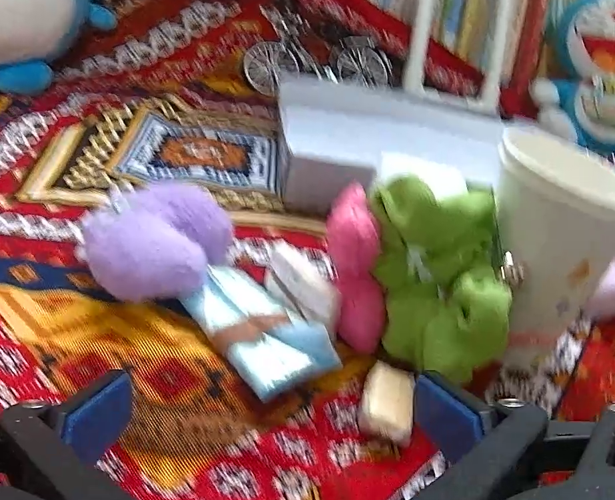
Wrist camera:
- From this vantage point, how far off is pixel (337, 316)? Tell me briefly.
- 8.4 in, roughly.
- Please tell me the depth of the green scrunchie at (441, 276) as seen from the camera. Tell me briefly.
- Looks like 8.0 in.
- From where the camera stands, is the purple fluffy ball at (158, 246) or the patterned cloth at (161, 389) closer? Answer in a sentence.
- The patterned cloth sits closer.
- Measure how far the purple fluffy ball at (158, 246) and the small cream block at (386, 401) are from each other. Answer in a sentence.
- I'd say 4.4 in.
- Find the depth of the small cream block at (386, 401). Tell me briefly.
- Approximately 7.1 in.
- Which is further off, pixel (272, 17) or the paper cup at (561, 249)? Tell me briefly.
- Farther: pixel (272, 17)
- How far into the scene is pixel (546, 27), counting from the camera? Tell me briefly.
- Estimated at 23.6 in.
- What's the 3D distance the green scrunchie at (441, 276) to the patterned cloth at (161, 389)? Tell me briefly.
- Roughly 4.8 in in a straight line.
